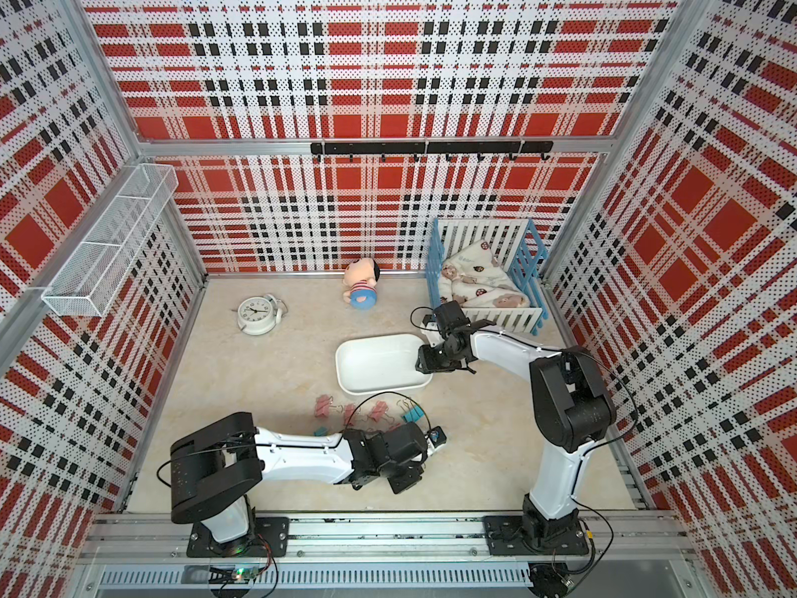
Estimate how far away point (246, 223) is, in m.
1.136
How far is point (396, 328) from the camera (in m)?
1.098
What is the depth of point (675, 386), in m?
0.774
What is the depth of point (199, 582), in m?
0.714
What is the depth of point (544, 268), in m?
1.238
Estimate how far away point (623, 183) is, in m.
0.922
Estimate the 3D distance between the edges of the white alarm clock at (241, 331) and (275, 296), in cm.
14.3
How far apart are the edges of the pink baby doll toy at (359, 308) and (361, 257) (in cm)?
16.5
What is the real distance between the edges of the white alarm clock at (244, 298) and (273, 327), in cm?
12.6
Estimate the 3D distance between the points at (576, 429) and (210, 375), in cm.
86.5
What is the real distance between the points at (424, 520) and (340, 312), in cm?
60.3
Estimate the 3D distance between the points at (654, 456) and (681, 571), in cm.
21.7
